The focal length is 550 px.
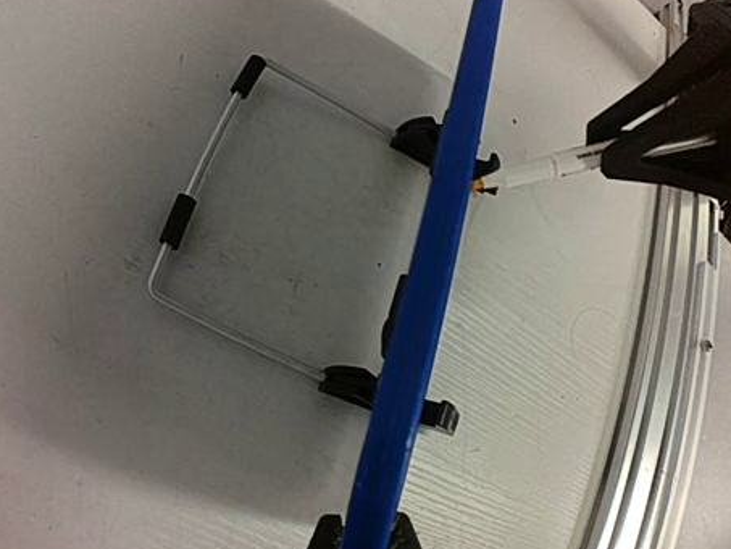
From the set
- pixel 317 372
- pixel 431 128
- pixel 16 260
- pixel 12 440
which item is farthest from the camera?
pixel 431 128

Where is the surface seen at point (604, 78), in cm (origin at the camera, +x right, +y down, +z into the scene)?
(22.8, -18.5, 46.6)

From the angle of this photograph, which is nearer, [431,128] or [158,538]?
[158,538]

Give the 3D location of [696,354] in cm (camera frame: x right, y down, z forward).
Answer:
(27.4, 6.9, 39.7)

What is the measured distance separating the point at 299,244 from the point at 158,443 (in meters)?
0.124

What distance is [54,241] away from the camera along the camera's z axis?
0.232m

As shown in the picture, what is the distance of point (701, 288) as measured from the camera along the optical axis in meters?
0.423

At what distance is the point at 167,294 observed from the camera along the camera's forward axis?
0.822ft

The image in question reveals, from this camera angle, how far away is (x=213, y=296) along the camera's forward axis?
261 mm

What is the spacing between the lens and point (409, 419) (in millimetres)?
67

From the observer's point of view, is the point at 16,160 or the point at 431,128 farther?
the point at 431,128

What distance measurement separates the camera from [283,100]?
0.307 meters

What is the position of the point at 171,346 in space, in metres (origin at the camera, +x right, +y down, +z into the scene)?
(-0.091, 0.034, 0.246)

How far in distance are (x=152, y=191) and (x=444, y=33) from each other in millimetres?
250

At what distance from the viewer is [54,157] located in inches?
9.52

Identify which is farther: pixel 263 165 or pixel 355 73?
pixel 355 73

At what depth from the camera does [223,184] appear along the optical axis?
10.94 inches

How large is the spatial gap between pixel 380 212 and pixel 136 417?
0.568ft

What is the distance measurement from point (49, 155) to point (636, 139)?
10.52 inches

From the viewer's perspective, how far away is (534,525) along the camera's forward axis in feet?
0.993

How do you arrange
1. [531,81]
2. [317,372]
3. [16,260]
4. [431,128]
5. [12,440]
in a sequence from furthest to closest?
1. [531,81]
2. [431,128]
3. [317,372]
4. [16,260]
5. [12,440]

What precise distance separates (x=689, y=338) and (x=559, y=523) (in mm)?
201

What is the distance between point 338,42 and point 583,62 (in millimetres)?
256
